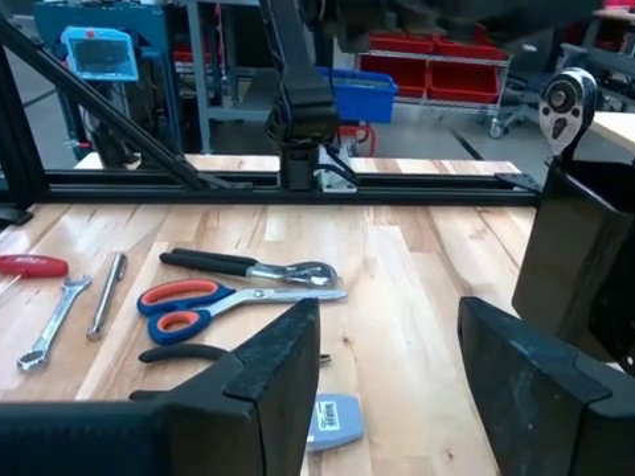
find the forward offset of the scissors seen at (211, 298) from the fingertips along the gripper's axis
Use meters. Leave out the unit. 0.274
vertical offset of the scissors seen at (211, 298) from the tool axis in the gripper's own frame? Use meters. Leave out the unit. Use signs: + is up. -0.145
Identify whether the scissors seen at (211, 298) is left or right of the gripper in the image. left
